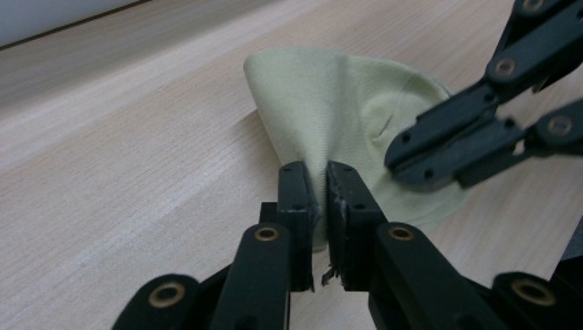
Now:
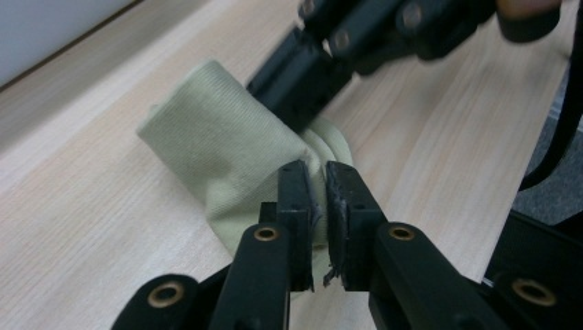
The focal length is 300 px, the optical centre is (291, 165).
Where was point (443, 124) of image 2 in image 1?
hidden
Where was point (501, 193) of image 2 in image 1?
[569, 209]
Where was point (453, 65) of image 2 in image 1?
[537, 94]
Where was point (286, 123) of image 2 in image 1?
moved
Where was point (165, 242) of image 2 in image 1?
hidden
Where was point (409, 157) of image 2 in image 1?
hidden
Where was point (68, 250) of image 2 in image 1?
[207, 159]
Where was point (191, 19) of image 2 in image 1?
out of view
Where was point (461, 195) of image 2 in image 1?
[537, 202]
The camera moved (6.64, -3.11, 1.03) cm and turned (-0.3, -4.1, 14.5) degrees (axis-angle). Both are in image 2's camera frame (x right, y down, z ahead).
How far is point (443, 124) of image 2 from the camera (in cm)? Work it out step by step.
Match in image 1: hidden, so can't triangulate
Depth by eye ≈ 16.1 cm
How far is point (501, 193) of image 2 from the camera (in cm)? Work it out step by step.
Match in image 1: (569, 209)
Lens distortion: small
Corrected for the turn = (569, 209) rotated by (0.3, 4.1, -14.5) degrees = (614, 132)
Disparity in x = 614 − 501 = 113 px
Pixels from centre = 614 − 291 = 323 px
Depth = (focal length × move right − pixels from centre × move ahead) ÷ disparity = (300 × 6.64 − 323 × 1.03) ÷ 113 = (1992 − 332.69) ÷ 113 = 1659.31 ÷ 113 = 14.7 cm
